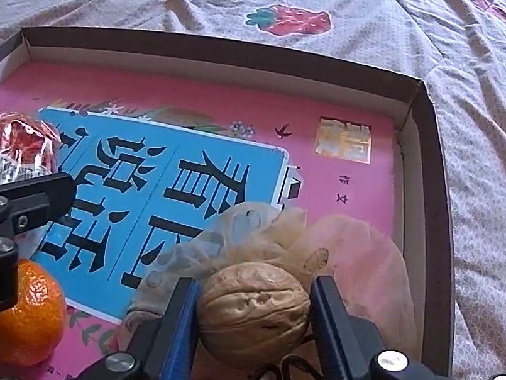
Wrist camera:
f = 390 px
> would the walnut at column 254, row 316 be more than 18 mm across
Yes.
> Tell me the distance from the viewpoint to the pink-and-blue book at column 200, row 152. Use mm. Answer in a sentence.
Looking through the camera, the pink-and-blue book at column 200, row 152 is about 202 mm away.
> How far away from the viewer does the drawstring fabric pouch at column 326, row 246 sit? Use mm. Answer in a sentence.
The drawstring fabric pouch at column 326, row 246 appears at a camera distance of 120 mm.
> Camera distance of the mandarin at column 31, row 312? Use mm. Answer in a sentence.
In this image, the depth of the mandarin at column 31, row 312 is roughly 111 mm.
